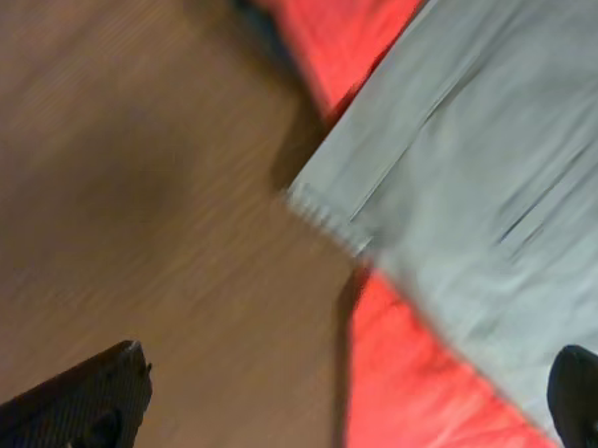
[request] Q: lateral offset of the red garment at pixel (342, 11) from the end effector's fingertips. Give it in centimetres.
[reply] Left: 0.4 cm
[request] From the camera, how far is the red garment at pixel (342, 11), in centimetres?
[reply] Roughly 20.4 cm
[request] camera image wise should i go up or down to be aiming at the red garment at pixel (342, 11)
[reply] Up
